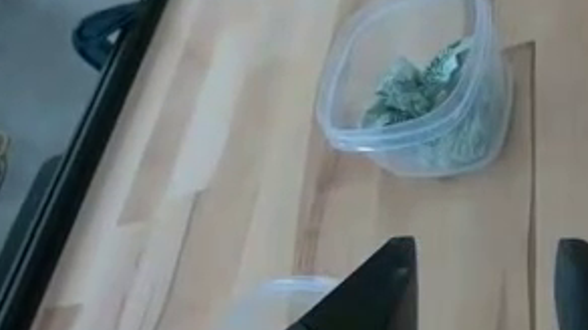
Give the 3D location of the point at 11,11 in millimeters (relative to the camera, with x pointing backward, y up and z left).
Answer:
(-3816, 824, 1469)

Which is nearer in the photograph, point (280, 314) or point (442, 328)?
point (442, 328)

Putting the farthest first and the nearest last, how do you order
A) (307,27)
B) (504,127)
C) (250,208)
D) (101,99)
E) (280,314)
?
(101,99)
(307,27)
(250,208)
(280,314)
(504,127)

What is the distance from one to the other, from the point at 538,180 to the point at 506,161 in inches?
0.82

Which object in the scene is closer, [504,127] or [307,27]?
[504,127]

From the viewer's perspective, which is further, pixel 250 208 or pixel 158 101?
pixel 158 101

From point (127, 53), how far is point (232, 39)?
0.121 m

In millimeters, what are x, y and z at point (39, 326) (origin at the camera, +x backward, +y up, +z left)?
(-470, -106, 163)

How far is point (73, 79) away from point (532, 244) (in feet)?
9.419

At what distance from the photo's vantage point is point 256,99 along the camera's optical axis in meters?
0.453

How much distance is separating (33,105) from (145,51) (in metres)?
2.621

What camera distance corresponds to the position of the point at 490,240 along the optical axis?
0.915 feet

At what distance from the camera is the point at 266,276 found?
35.9cm

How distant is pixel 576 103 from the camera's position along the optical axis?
0.284 metres

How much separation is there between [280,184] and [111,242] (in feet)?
0.471

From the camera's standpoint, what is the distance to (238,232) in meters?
0.393

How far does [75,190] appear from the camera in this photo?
52.8 cm

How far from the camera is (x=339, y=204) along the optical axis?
0.352 meters

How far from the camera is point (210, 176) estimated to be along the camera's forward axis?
0.439 metres

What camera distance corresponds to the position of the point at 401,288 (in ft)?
0.277

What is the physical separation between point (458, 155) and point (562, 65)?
72mm

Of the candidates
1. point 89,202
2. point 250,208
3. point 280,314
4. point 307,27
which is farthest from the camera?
point 89,202

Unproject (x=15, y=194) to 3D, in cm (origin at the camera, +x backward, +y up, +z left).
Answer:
(-268.0, -10.6, 101.1)
